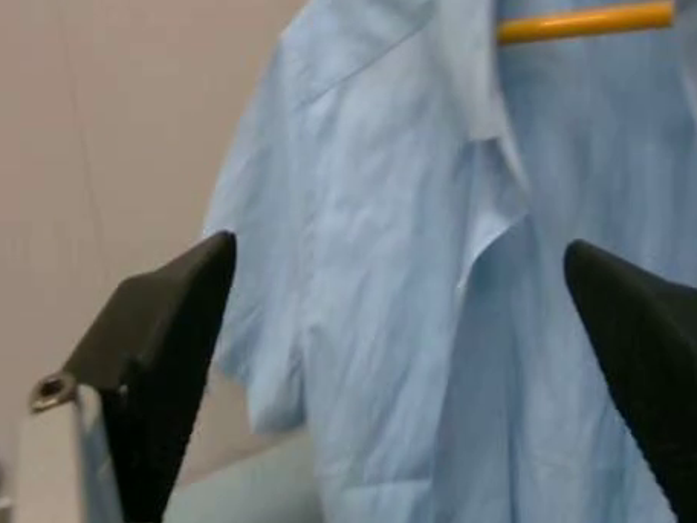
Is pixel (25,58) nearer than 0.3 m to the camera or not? no
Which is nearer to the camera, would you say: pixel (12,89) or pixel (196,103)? pixel (12,89)
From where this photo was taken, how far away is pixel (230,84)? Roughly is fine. approximately 0.64 m
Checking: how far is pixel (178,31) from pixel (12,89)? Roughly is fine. approximately 0.18 m
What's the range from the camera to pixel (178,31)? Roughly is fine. approximately 0.61 m
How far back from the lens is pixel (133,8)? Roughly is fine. approximately 0.58 m
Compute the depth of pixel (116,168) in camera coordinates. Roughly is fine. approximately 0.59 m
